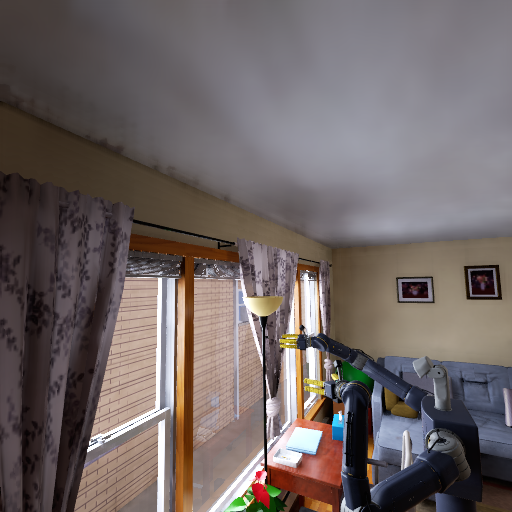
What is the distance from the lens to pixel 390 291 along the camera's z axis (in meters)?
4.322

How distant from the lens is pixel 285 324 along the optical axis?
97.25 inches

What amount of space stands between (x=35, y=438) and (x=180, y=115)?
41.68 inches

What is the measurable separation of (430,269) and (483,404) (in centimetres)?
169.7

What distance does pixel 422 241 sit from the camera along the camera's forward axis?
407.1 cm

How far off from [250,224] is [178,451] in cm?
152.2

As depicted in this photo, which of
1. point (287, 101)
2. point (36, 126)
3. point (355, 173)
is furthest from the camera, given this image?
point (355, 173)

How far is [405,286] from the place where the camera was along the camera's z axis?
4226 mm

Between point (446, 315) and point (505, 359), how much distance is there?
786mm

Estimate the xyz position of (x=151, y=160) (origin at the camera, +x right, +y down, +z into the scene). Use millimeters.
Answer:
(-475, -434, 1332)

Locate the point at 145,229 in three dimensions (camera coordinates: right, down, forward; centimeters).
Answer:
(-51.4, -12.3, 136.4)

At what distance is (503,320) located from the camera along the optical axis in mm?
3703

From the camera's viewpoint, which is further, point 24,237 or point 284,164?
point 284,164

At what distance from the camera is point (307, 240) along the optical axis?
3.619 m

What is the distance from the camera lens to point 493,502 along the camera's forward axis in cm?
257.8

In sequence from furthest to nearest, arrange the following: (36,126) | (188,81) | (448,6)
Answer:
(36,126) → (188,81) → (448,6)

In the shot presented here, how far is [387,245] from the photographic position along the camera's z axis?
439.1 cm

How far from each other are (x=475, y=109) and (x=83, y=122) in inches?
52.34

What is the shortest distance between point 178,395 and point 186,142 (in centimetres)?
123.0

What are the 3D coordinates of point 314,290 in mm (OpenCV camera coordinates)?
(772, 455, 3869)

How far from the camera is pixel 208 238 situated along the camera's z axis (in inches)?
64.06

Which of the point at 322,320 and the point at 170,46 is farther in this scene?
the point at 322,320

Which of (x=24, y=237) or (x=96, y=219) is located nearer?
(x=24, y=237)
